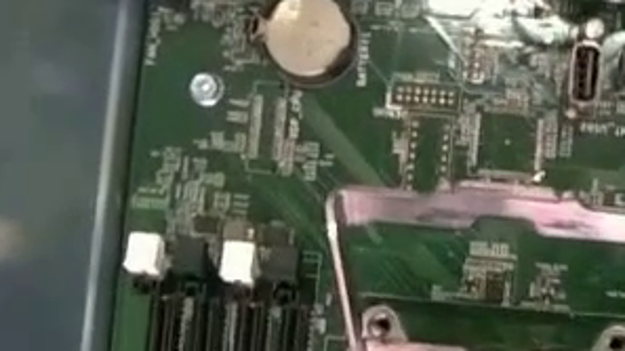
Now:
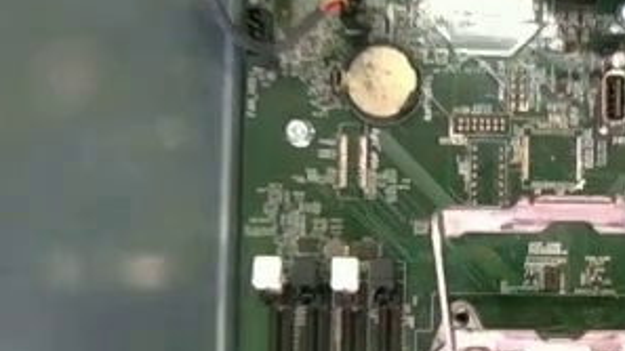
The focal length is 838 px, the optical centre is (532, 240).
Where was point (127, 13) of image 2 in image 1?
out of view
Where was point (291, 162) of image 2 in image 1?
[194, 124]
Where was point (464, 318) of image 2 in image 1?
[384, 326]
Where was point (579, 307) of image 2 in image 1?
[525, 324]
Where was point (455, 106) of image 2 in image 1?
[396, 71]
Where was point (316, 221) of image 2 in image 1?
[218, 196]
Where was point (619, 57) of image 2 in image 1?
[594, 26]
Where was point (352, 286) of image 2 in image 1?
[246, 278]
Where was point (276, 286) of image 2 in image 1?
[154, 271]
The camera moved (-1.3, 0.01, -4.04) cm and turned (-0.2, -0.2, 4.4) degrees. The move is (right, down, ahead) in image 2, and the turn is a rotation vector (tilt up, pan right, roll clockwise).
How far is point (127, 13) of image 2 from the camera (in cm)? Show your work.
Match in image 1: out of view, so can't triangulate
Depth ≈ 17.5 cm
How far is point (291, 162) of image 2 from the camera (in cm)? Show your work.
Match in image 1: (194, 124)
Lens distortion: small
Corrected for the turn = (194, 124) rotated by (0.2, 0.2, -4.4) degrees = (189, 147)
Disparity in x = 189 - 291 = -102 px
Pixels from centre = 189 - 532 = -343 px
Depth = (focal length × move right - pixels from centre × move ahead) / disparity = (838 × (-1.3) - (-343) × (-4.04)) / (-102) = (-1089.4 - 1385.72) / (-102) = -2475.12 / (-102) = 24.3 cm
